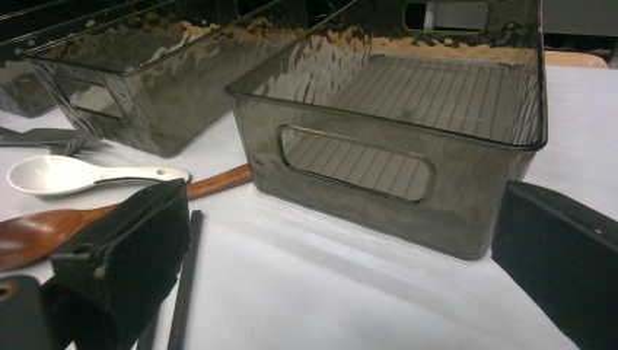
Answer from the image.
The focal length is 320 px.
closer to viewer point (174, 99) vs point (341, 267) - point (341, 267)
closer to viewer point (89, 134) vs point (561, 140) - point (561, 140)
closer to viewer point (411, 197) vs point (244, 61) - point (411, 197)
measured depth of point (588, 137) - 23cm
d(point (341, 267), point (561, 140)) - 20cm
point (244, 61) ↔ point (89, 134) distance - 16cm
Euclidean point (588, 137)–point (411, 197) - 15cm
